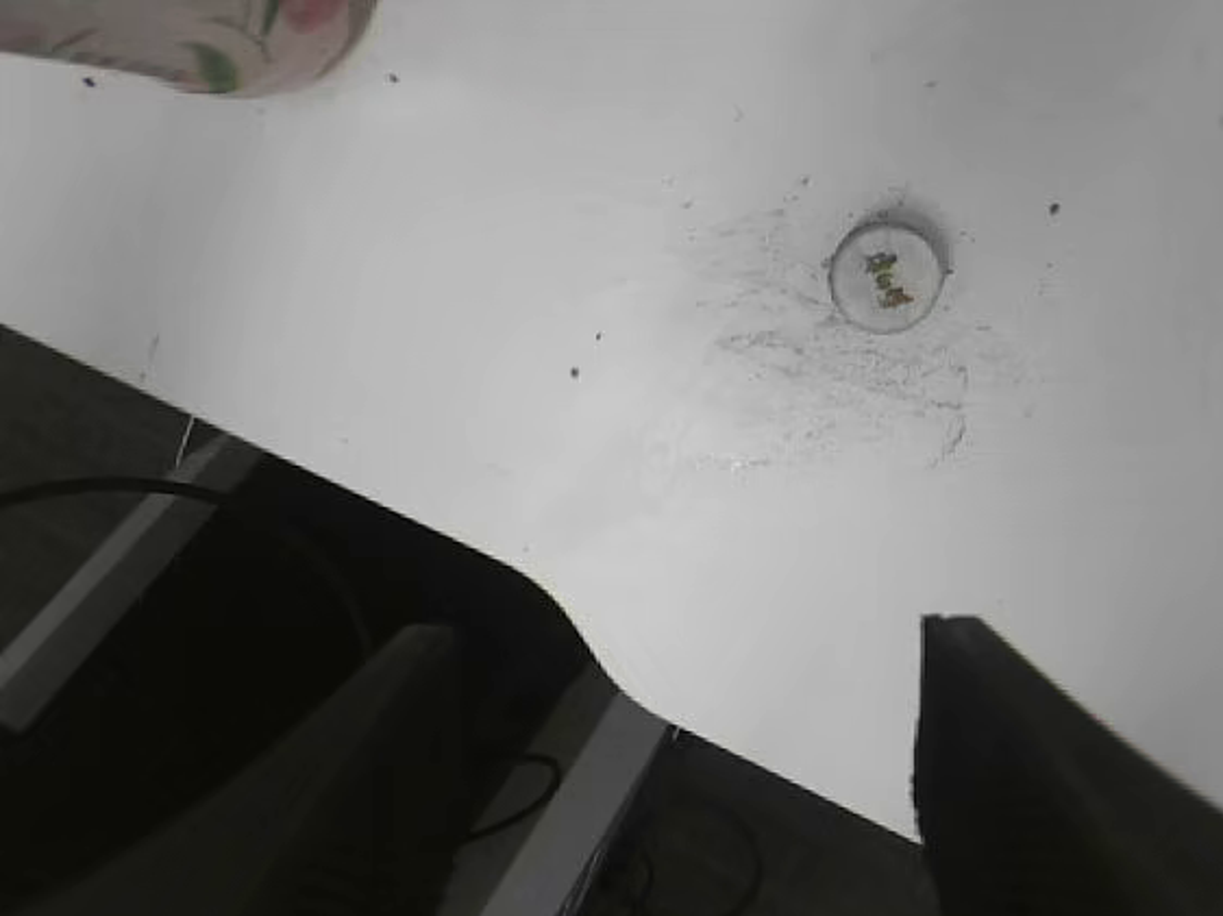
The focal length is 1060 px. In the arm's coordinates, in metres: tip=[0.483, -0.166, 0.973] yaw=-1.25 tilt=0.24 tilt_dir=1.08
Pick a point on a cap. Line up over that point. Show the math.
Cap: at (886, 266)
Where the gripper would land: (790, 402)
Error right in the image ≈ 0.026 m
Error up in the image ≈ 0.039 m
Image right, in the arm's axes = (cos(yaw), sin(yaw)) = (cos(-1.25), sin(-1.25)) = (0.315, -0.949)
Image up, in the arm's axes = (-sin(yaw), cos(yaw)) = (0.949, 0.315)
Move = error right * image right + error up * image up = 0.026 * (0.315, -0.949) + 0.039 * (0.949, 0.315) = (0.045, -0.012) m
Goal = tip + move = (0.483, -0.166) + (0.045, -0.012) = (0.528, -0.178) m
Distance to move = sqrt(0.045^2 + (-0.012)^2) = 0.047 m
Lined up already (within 0.02 m)? 0.047 >= 0.02, so no
